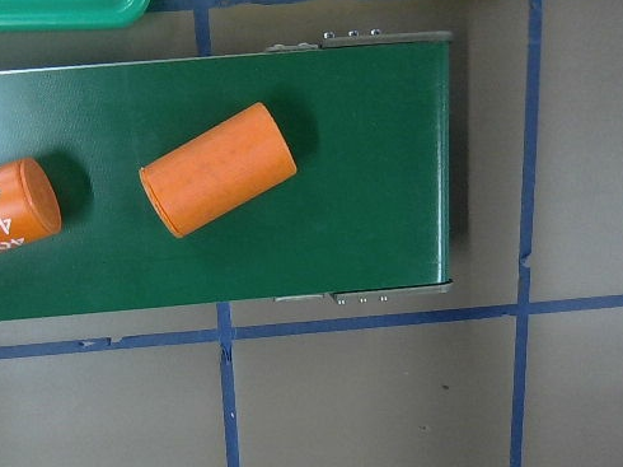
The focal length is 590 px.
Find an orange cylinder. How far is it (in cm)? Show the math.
Position in the image: (239, 159)
Opposite edges: (153, 207), (281, 135)
Size in the image = √((281 − 153)² + (207 − 135)²) = 147 px
Physical size ≈ 8.2 cm
Distance = focal length × physical size ÷ size in the image = 590 × 8.2 ÷ 147 = 32.9 cm
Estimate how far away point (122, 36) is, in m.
0.406
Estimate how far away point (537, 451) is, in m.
0.505
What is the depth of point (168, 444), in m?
0.480
